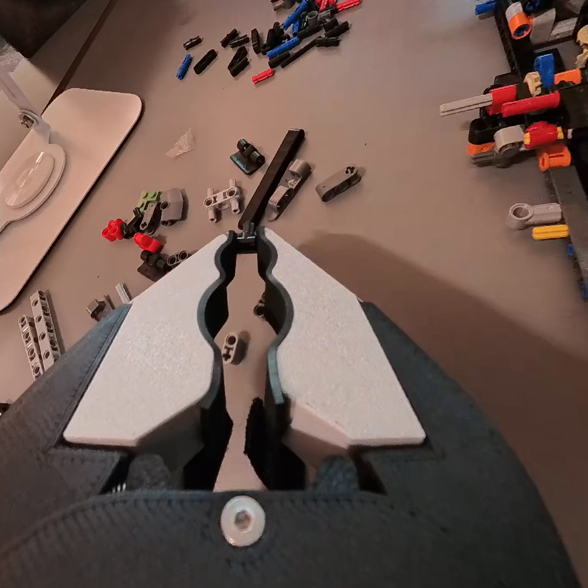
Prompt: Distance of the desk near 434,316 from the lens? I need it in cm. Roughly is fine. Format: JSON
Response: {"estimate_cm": 16}

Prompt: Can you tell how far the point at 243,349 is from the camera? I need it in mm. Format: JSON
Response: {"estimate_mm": 181}

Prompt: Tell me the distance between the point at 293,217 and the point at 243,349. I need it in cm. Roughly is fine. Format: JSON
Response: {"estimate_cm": 8}

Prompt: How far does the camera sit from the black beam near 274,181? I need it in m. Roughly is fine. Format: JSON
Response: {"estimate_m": 0.21}

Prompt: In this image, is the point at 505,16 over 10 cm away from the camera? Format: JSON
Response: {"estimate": true}

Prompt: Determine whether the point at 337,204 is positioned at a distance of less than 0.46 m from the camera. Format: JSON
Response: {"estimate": true}

